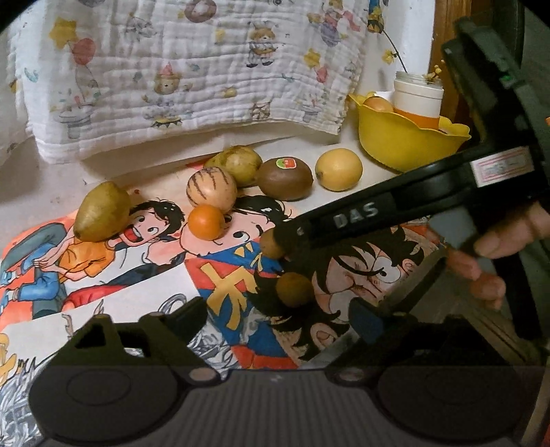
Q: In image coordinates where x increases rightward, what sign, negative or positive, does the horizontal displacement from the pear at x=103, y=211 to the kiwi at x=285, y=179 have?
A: positive
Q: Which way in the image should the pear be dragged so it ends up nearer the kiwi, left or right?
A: right
